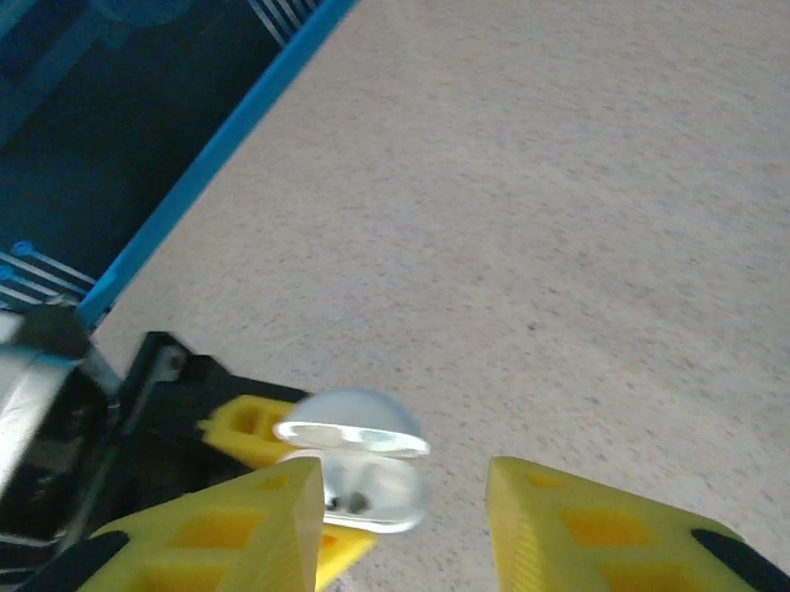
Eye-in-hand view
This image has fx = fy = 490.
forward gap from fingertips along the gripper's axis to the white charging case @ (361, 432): 5 cm
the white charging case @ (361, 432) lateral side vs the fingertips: left
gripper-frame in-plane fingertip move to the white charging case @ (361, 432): 1 cm to the left and 3 cm down
